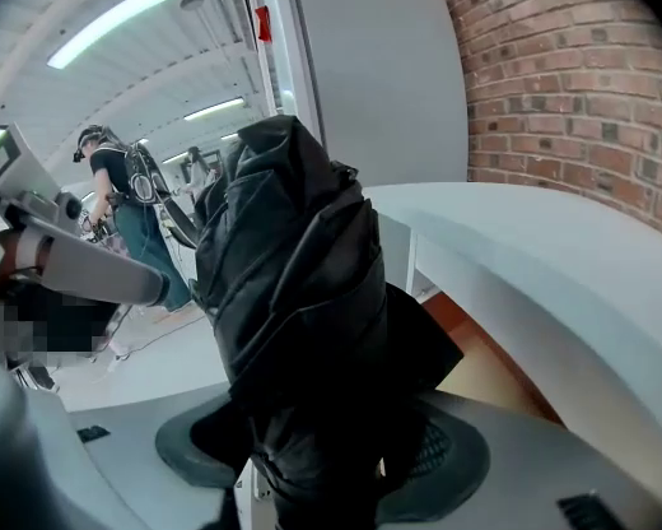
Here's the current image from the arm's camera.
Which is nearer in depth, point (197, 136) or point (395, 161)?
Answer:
Point (395, 161)
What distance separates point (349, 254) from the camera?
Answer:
~75 mm
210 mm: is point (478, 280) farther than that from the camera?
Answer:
No
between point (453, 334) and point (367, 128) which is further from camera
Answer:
Point (367, 128)
